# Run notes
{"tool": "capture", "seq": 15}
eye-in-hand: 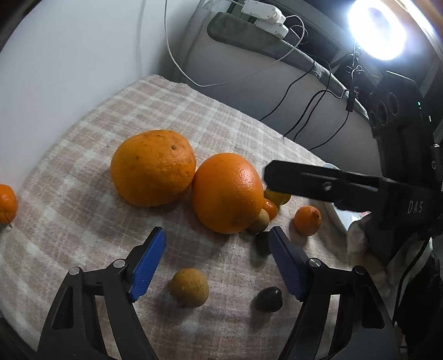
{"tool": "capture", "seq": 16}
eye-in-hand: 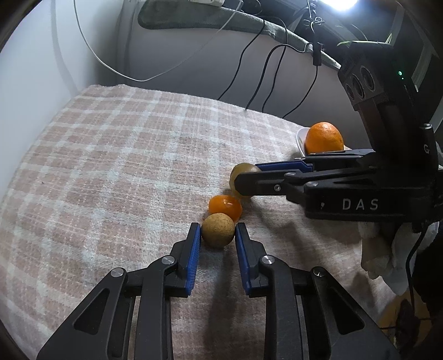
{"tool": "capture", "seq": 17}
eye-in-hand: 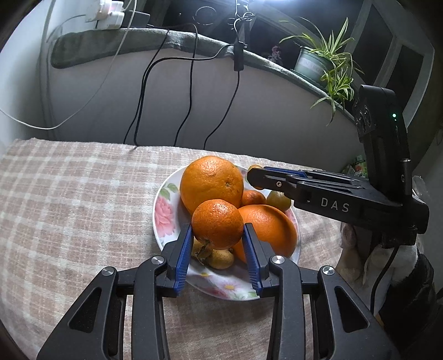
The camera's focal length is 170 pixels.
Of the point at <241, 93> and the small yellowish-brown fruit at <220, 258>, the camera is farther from the point at <241, 93>.
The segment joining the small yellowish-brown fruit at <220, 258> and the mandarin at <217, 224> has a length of 6 centimeters.
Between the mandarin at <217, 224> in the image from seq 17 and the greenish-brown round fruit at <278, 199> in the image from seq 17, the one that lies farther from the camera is the greenish-brown round fruit.
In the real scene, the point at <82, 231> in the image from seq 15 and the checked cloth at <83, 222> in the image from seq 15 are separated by 1 centimeter, point to point.
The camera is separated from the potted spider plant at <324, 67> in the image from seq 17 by 34 centimeters.
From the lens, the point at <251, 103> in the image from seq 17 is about 38 centimeters away.
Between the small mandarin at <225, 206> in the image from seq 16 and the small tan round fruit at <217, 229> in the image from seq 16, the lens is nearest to the small tan round fruit.
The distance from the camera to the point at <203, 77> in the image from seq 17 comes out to 32 centimeters.
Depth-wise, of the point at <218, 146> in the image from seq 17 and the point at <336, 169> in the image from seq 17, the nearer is the point at <218, 146> in the image from seq 17.
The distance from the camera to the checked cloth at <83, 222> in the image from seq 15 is 11 centimeters.
